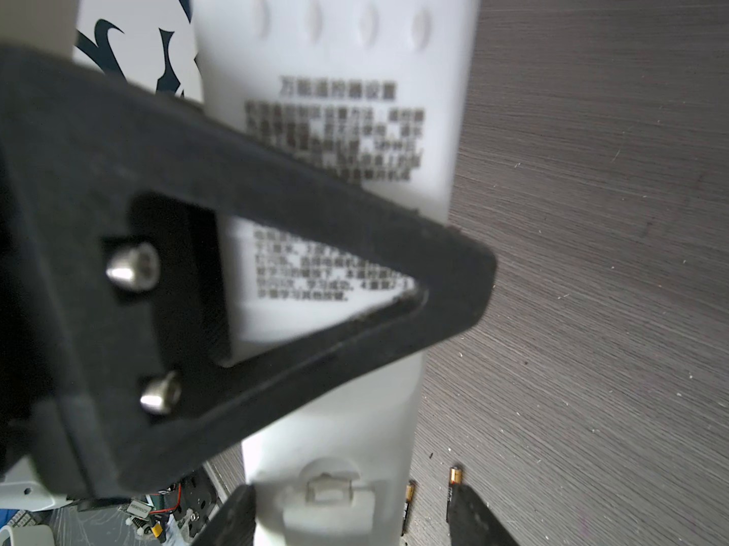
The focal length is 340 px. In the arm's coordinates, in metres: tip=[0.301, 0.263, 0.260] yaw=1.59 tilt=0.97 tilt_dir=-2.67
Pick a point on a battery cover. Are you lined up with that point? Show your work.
Battery cover: at (328, 531)
Where the gripper would land if lowered vertically: (352, 501)
Gap right in the image ≈ -0.007 m
Gap up in the image ≈ -0.007 m
Image right, in the arm's axes = (cos(yaw), sin(yaw)) = (cos(1.59), sin(1.59)) = (-0.019, 1.000)
Image up, in the arm's axes = (-sin(yaw), cos(yaw)) = (-1.000, -0.019)
Move = gap right × image right + gap up × image up = -0.007 × (-0.019, 1.000) + (-0.007) × (-1.000, -0.019) = (0.007, -0.007) m
Goal = tip + move = (0.301, 0.263) + (0.007, -0.007) = (0.308, 0.256) m
Length of the move = √(0.007² + (-0.007)²) = 0.010 m
Lined up (within 0.02 m)? 0.010 < 0.02, so yes
